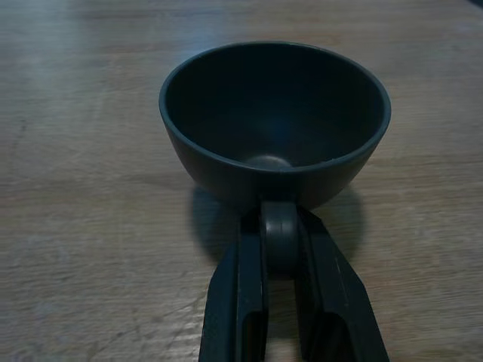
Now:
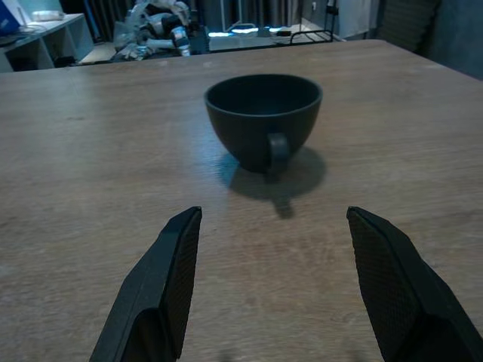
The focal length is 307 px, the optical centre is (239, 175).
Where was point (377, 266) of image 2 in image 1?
on the gripper
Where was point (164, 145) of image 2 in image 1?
[88, 135]
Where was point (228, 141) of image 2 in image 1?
moved
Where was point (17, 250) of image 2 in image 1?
out of view
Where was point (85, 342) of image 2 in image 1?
out of view
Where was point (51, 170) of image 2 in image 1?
out of view
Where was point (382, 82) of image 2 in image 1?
[419, 45]
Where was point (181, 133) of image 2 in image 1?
[120, 112]
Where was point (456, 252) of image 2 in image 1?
out of view
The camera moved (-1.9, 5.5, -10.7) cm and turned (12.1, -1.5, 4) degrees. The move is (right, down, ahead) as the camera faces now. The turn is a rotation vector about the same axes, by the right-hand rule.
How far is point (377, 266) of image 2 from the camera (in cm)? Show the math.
Match in image 1: it moves with the camera, so can't triangulate
Depth by eye: about 8.4 cm
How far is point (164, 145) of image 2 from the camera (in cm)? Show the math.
Match in image 1: (88, 135)
Lens distortion: small
Without the rotation = (88, 135) rotated by (-12.1, 1.5, -4) degrees = (98, 210)
Parallax in x = 98 - 164 = -66 px
Pixels from centre = 98 - 239 = -141 px
Depth = (focal length * move right - pixels from centre * move ahead) / parallax = (307 * (-1.9) - (-141) * (-10.7)) / (-66) = (-583.3 - 1508.7) / (-66) = -2092 / (-66) = 31.7 cm
